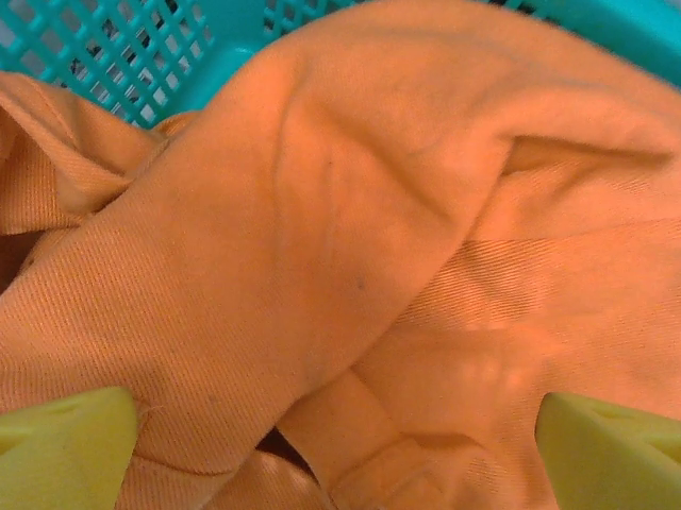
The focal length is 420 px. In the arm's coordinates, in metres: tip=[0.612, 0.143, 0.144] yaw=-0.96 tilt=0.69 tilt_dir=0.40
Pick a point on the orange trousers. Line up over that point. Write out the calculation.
Orange trousers: pixel (351, 244)
Going straight down, the gripper lands at: (316, 394)
Error right in the image ≈ 0.012 m
Error up in the image ≈ 0.048 m
Image right, in the arm's axes = (cos(yaw), sin(yaw)) = (cos(-0.96), sin(-0.96)) = (0.574, -0.819)
Image up, in the arm's axes = (-sin(yaw), cos(yaw)) = (0.819, 0.574)
Move = error right × image right + error up × image up = 0.012 × (0.574, -0.819) + 0.048 × (0.819, 0.574) = (0.046, 0.018) m
Goal = tip + move = (0.612, 0.143) + (0.046, 0.018) = (0.658, 0.161) m
Distance to move = √(0.046² + 0.018²) = 0.049 m
Lined up before moving (within 0.02 m)? 0.049 ≥ 0.02, so no
